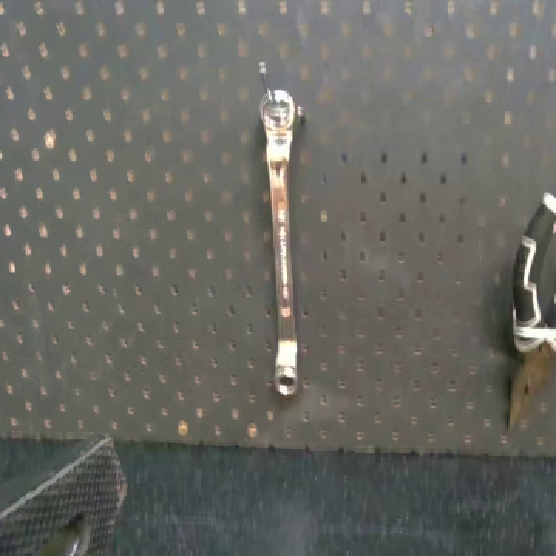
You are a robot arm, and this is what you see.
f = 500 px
(1) am I lined up on the wrench to within 4 cm
Yes or no?
Solution: no
